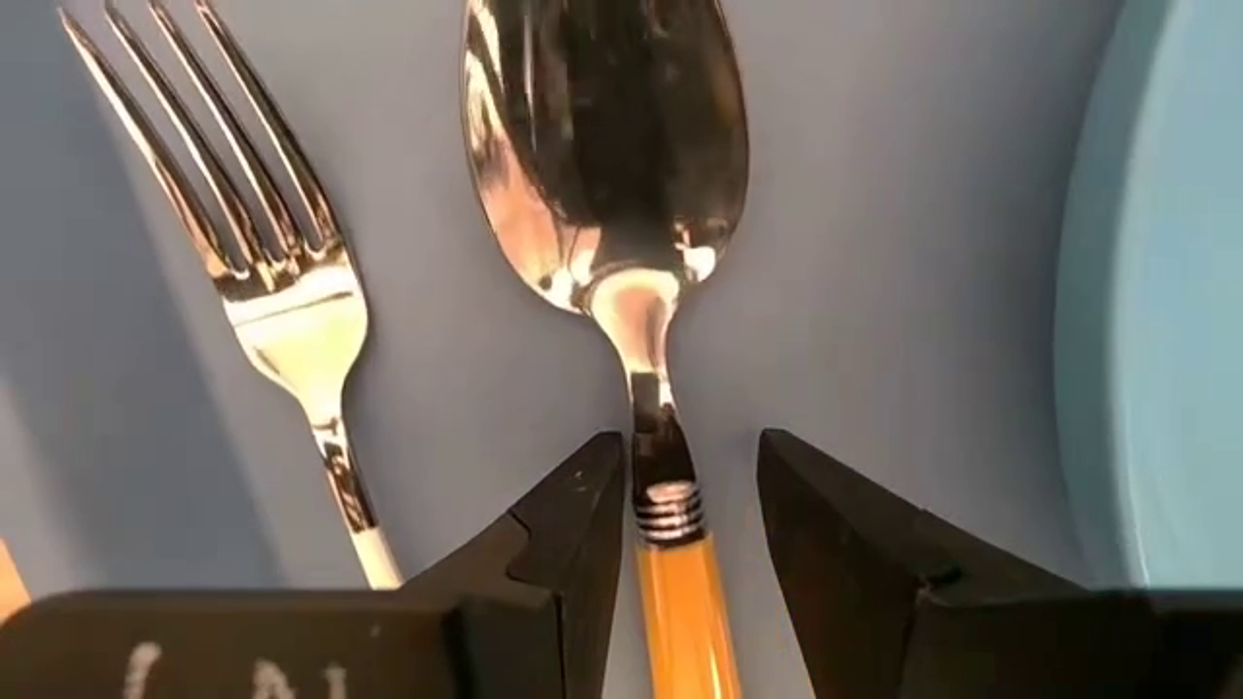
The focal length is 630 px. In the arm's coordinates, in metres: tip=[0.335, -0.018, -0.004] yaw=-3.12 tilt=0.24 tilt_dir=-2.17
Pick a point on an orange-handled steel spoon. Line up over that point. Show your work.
Orange-handled steel spoon: pixel (612, 175)
Where the gripper would land: (684, 464)
Gap right in the image ≈ -0.013 m
Gap up in the image ≈ 0.047 m
Image right, in the arm's axes = (cos(yaw), sin(yaw)) = (cos(-3.12), sin(-3.12)) = (-1.000, -0.022)
Image up, in the arm's axes = (-sin(yaw), cos(yaw)) = (0.022, -1.000)
Move = gap right × image right + gap up × image up = -0.013 × (-1.000, -0.022) + 0.047 × (0.022, -1.000) = (0.014, -0.047) m
New position = tip + move = (0.335, -0.018) + (0.014, -0.047) = (0.349, -0.065) m
Distance to move = √(0.014² + (-0.047)²) = 0.049 m
Lined up before the move (within 0.02 m)? 0.049 ≥ 0.02, so no
